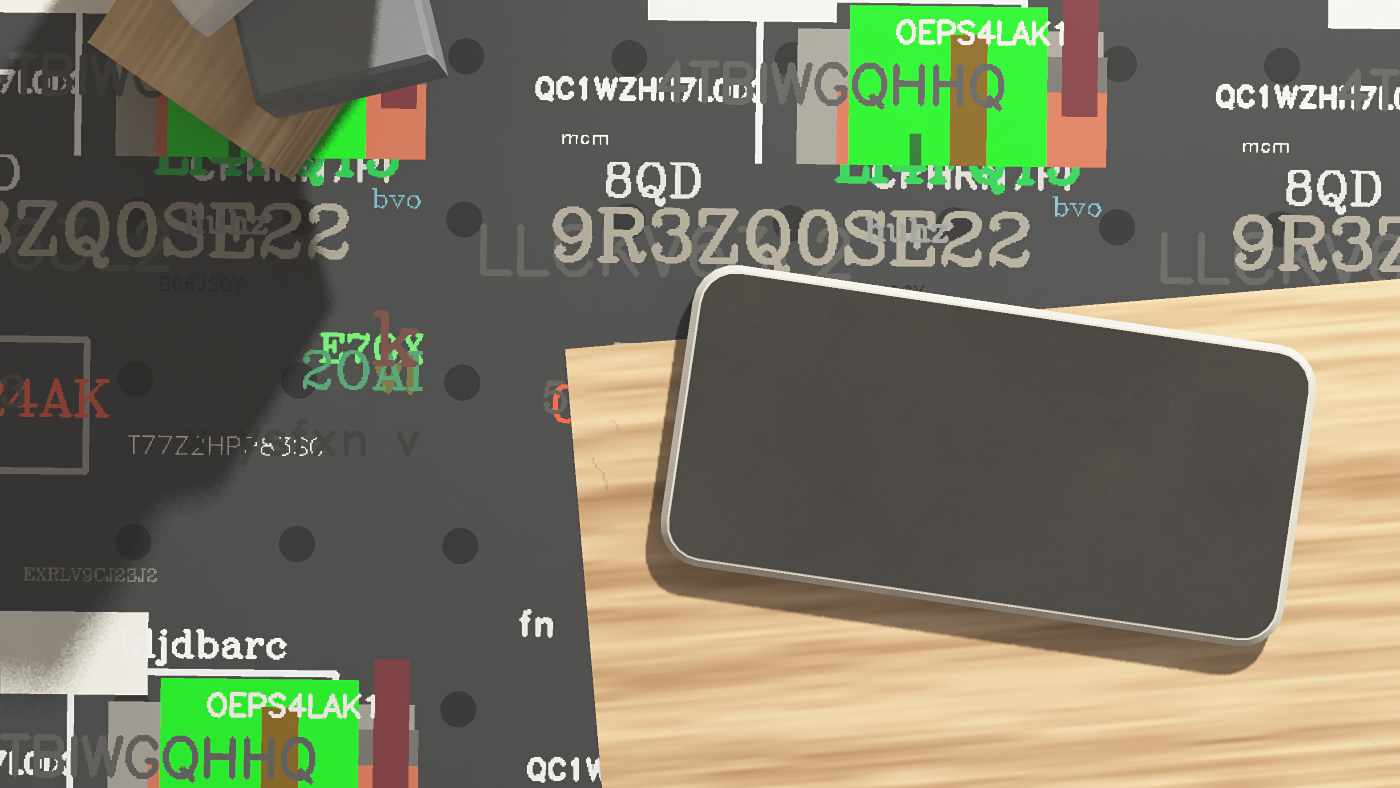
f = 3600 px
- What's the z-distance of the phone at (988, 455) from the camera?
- The camera is 0.841 m from the phone at (988, 455).
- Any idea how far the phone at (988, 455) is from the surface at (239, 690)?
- About 0.185 m.
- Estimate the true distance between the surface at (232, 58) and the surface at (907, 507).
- About 0.187 m, straight-line.
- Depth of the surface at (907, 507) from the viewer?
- Depth: 0.841 m.
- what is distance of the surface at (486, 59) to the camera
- Approximately 0.850 m.
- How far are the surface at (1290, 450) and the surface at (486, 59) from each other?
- About 0.210 m.
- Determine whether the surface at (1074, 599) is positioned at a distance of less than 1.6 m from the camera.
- yep
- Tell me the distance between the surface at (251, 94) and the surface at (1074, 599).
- Close to 0.223 m.
